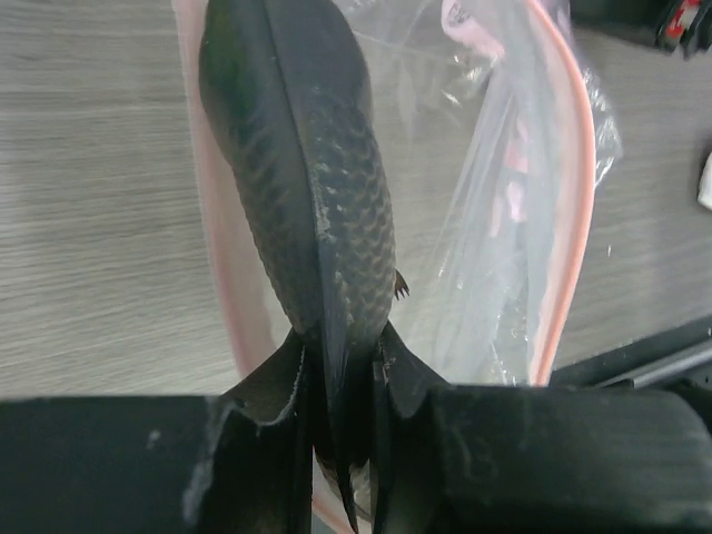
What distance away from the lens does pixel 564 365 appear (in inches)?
15.23

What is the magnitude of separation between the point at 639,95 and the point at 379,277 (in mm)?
393

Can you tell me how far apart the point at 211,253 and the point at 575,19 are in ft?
0.936

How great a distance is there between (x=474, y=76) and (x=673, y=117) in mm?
231

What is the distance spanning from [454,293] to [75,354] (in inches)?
9.49

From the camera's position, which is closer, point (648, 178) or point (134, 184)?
point (134, 184)

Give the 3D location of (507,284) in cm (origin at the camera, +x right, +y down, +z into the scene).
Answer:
(11.9, 1.2, 34.4)

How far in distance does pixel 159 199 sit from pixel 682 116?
457 mm

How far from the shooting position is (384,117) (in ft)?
0.916

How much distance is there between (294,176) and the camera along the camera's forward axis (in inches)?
3.68

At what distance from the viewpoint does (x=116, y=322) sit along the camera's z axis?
0.760 feet

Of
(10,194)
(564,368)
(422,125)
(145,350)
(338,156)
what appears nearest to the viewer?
(338,156)

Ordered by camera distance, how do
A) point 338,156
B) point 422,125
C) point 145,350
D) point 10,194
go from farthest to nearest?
point 422,125 > point 145,350 > point 10,194 > point 338,156

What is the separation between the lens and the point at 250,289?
260mm

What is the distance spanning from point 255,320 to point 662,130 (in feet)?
1.307

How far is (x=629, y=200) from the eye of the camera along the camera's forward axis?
390 mm

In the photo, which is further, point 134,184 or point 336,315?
point 134,184

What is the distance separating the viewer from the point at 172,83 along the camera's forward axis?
22.6cm

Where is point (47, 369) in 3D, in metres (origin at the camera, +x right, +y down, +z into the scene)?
(-0.159, 0.052, 0.221)

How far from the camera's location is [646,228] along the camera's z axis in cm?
40.7

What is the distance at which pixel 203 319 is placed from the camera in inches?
9.86

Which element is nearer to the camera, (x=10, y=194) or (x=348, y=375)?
(x=348, y=375)

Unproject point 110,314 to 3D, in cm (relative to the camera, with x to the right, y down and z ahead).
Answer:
(-13.1, 2.4, 23.0)
